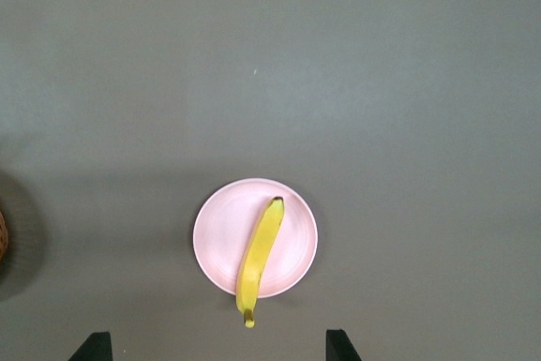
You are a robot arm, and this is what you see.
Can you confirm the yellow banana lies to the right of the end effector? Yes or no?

Yes.

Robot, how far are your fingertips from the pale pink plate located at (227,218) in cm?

~42.6 cm.

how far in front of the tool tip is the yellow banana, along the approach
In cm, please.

~40.0 cm.

